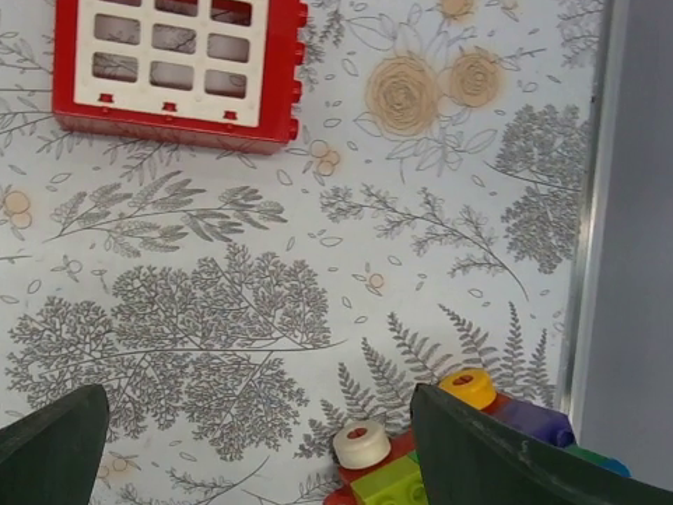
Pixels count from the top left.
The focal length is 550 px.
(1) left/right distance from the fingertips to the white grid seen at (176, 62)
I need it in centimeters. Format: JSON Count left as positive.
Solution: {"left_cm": 3.4}
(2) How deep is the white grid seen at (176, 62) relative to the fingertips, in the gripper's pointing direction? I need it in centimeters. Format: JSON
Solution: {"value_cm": 13.9}
